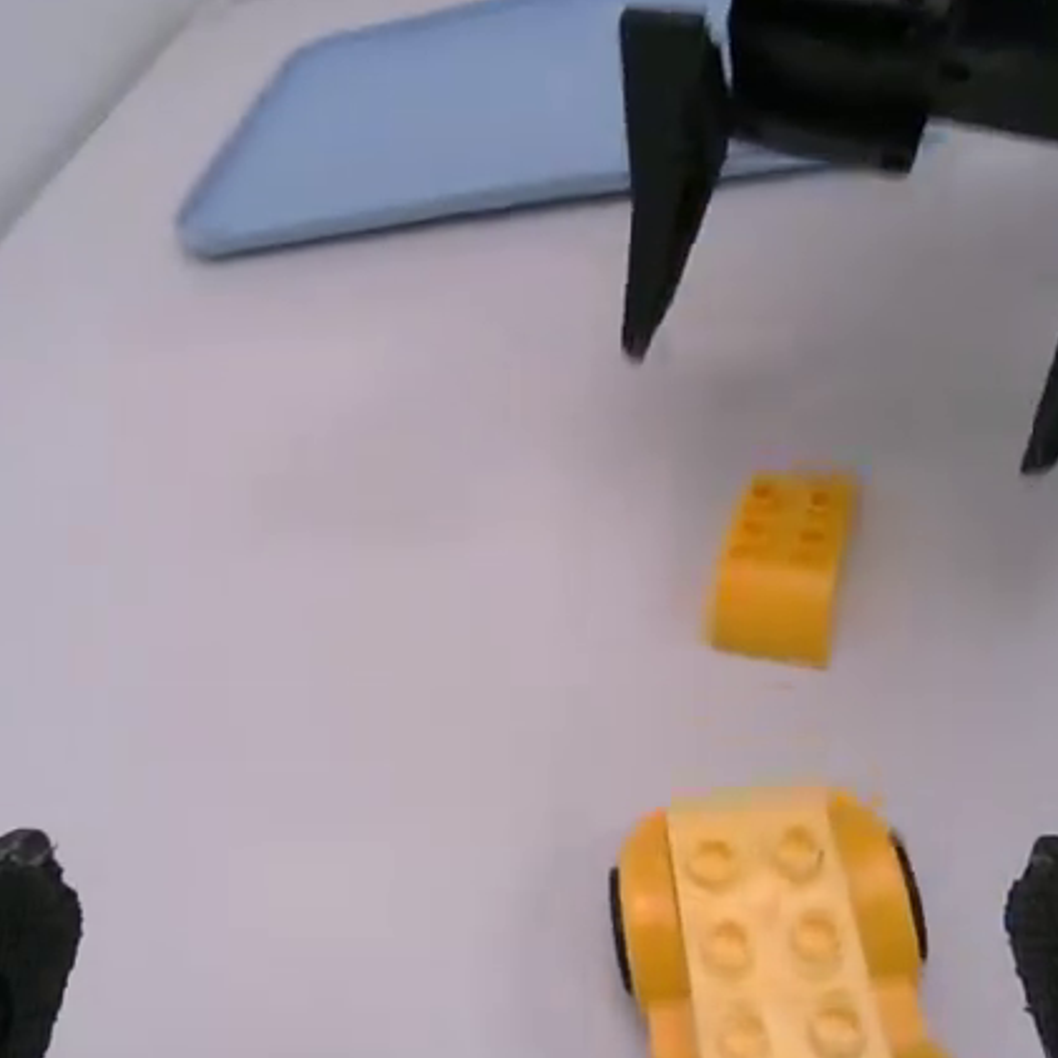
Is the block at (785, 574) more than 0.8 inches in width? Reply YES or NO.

YES

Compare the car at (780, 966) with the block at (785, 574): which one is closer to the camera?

car

